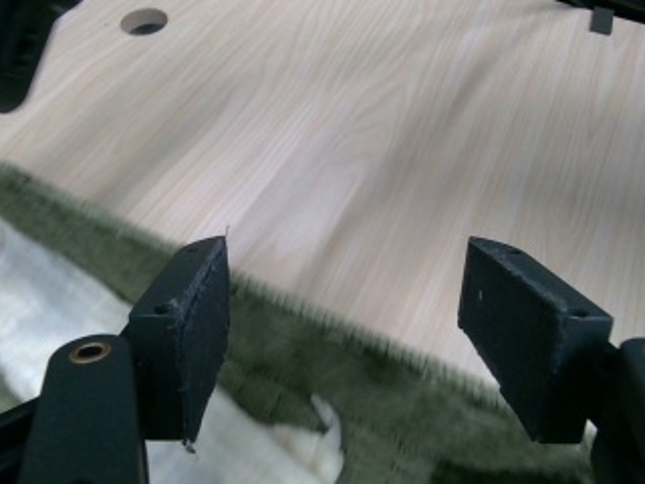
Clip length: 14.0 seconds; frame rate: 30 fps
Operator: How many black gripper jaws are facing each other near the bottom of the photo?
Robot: There are two jaws facing each other.
Operator: Does the towel at <33, 303> lie farther from the camera than pixel <184, 210>?
Robot: No.
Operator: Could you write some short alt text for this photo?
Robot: Black gripper jaws hang open above a pale wood-grain surface and a fuzzy green fabric.
Operator: Is it more than 0.6 m from the camera to pixel <113, 144>?
Robot: No.
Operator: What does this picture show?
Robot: It shows a close view past a gripper's open jaws toward a light wood-grain surface, with green fuzzy material and something whitish along the lower left.
Operator: Which is closer: pixel <498, 232>, pixel <635, 144>?
Robot: Pixel <498, 232>.
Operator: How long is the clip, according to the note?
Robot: 14.0 seconds
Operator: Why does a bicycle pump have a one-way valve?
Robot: It lets air flow into the tyre while stopping it from rushing back out into the pump.
Operator: Depth of pixel <527, 166> from the viewer in metres?
Robot: 0.368 m.
